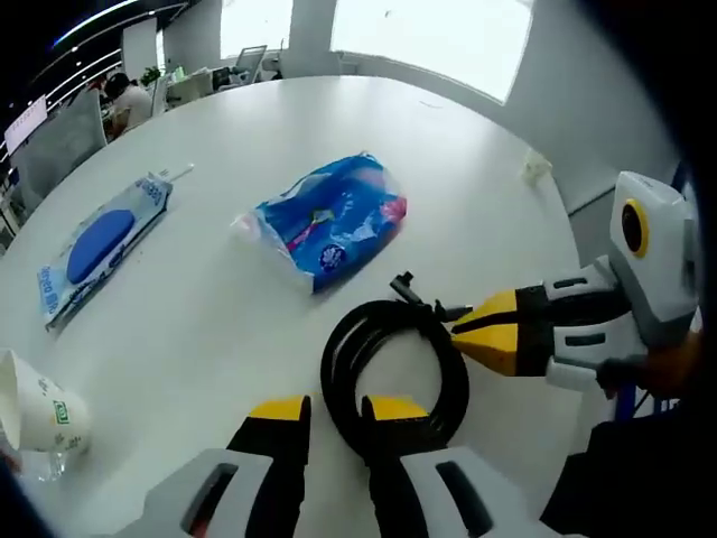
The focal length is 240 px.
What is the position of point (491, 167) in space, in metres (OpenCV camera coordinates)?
(0.262, -0.215, 0.344)

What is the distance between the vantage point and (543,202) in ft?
1.069

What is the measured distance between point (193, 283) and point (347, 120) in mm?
375

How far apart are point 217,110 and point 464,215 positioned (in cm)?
60.7

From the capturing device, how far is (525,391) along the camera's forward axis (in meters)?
0.146

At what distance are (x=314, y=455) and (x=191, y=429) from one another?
0.087m

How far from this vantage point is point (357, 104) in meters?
0.426

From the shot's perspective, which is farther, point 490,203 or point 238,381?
point 490,203

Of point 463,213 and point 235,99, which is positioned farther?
point 235,99

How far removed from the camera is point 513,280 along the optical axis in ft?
0.673

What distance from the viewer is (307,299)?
6.79 inches

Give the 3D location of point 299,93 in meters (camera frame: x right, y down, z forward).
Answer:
(-0.132, -0.499, 0.466)

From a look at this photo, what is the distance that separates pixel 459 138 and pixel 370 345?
0.484 meters

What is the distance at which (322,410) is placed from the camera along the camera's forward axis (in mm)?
134

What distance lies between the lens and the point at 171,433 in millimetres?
108

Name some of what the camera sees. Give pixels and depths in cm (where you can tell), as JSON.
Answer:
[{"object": "round white table", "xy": [336, 112], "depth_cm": 38.1}, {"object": "coiled black cable", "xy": [392, 370]}, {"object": "blue tissue pack", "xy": [331, 223]}, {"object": "flat blue wipes packet", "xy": [101, 243]}, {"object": "paper cup", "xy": [39, 409]}]

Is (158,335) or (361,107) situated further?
(361,107)

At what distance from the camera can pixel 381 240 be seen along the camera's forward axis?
20.5cm
